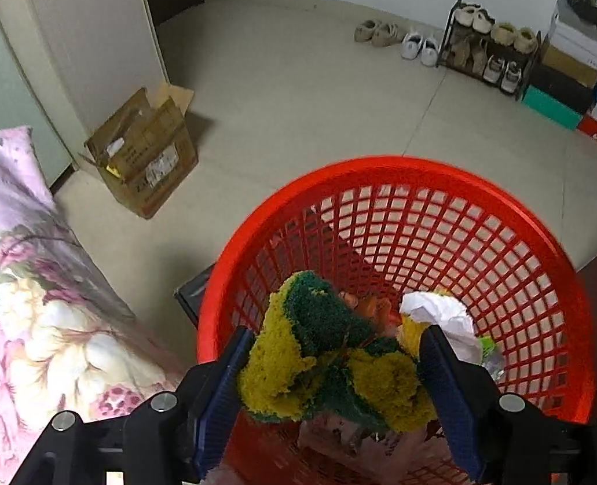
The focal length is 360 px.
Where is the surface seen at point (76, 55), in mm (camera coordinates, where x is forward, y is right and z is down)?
(665, -561, -454)

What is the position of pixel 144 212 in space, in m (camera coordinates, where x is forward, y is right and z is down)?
(0.966, -0.448, -0.088)

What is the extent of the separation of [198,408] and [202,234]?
923 mm

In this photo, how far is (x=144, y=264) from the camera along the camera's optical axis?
92.4 centimetres

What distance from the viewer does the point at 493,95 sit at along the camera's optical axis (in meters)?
1.262

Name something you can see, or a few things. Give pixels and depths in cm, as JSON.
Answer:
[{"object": "red basket", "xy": [396, 233], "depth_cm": 24.0}, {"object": "shoe rack", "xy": [492, 48], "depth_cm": 116.3}, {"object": "yellow-and-green fuzzy cloth", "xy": [330, 355], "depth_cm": 9.9}, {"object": "tiled floor", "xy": [336, 106], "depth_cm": 121.1}, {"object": "white paper ball", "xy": [443, 314], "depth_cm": 21.5}, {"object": "cardboard box", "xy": [145, 152], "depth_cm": 87.4}]

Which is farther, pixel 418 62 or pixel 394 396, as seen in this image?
pixel 418 62

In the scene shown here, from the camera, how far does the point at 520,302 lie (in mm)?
200

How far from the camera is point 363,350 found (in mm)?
98

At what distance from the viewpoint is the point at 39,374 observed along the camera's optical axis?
125 mm

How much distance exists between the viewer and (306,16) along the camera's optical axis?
5.294 feet

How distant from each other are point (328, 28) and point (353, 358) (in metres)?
1.815

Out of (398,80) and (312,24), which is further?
(312,24)

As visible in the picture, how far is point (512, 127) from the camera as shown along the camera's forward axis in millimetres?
1164

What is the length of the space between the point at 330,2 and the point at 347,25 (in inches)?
7.92

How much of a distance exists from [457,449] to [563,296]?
0.496 feet

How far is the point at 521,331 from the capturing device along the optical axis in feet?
0.652

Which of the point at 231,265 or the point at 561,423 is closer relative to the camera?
the point at 561,423
